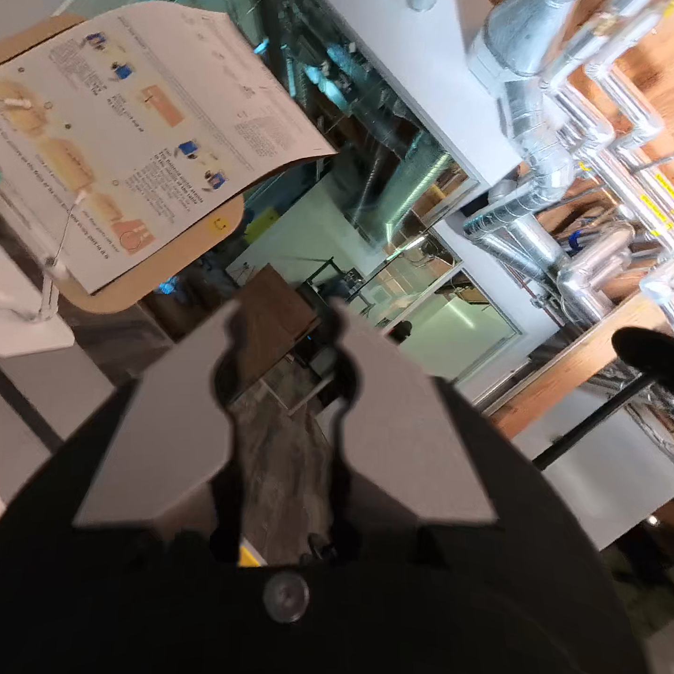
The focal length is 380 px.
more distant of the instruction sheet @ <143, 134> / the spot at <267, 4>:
the spot at <267, 4>
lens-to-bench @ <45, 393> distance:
42.1 cm
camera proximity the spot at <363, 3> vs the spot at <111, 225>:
the spot at <111, 225>
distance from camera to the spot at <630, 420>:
492.2 cm
